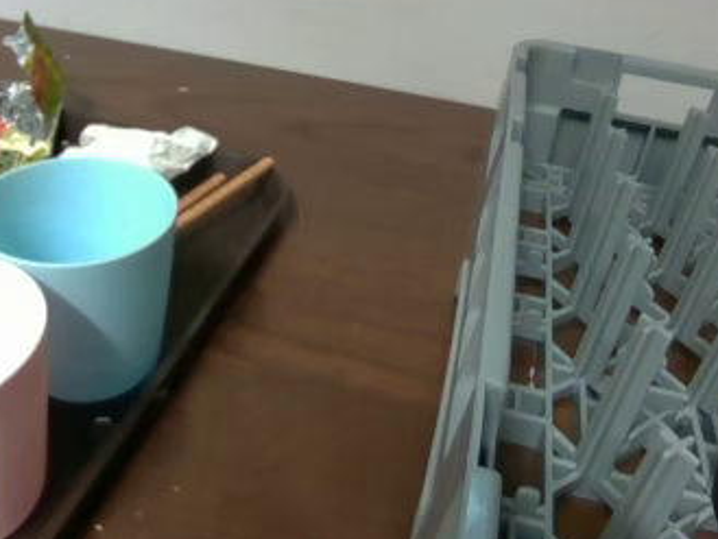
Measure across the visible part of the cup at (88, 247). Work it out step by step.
True span ≈ 9.9 cm
Edges: (45, 162), (152, 370)
Apparent span = √((152 − 45)² + (370 − 162)²) = 234 px
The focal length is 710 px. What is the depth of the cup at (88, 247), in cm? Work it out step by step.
Distance = focal length × true span ÷ apparent span = 710 × 9.9 ÷ 234 = 30.0 cm
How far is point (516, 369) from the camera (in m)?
0.337
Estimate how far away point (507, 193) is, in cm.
29.0
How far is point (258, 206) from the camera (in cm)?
43.5
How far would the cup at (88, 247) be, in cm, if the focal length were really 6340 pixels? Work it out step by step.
Distance = focal length × true span ÷ apparent span = 6340 × 9.9 ÷ 234 = 268.2 cm
